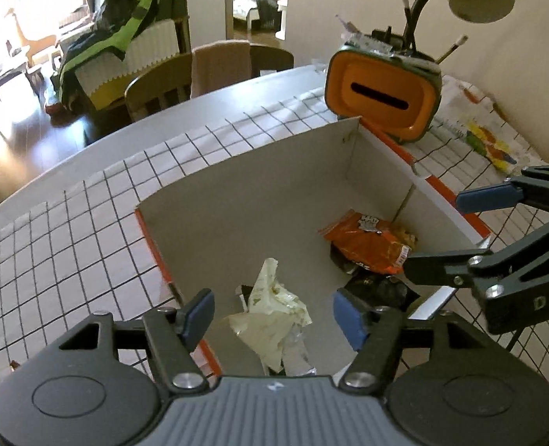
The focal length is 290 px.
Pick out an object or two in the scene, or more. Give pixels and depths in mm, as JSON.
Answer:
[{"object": "pale yellow snack bag", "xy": [273, 316], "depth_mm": 219}, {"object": "open cardboard box", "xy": [246, 183], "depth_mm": 302}]

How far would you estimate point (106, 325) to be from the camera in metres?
0.075

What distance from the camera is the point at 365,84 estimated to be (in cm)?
41.1

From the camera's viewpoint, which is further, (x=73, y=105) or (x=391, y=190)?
(x=73, y=105)

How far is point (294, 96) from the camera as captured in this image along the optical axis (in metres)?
0.537

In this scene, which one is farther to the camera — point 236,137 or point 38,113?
point 38,113

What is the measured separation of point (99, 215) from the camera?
35.6 cm

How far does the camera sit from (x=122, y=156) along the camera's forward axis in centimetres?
42.4

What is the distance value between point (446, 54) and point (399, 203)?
1.001 feet

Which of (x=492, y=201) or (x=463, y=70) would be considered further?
(x=463, y=70)

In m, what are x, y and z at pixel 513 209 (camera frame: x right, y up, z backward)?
(0.427, 0.025, -0.392)

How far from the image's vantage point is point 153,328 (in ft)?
0.266

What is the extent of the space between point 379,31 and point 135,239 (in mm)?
514

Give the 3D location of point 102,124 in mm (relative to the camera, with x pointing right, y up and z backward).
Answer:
(-1147, 660, -1637)

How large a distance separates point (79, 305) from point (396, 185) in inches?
15.66

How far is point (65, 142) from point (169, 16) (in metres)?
1.158

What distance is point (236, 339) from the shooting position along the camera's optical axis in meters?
0.269

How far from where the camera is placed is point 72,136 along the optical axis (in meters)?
1.731
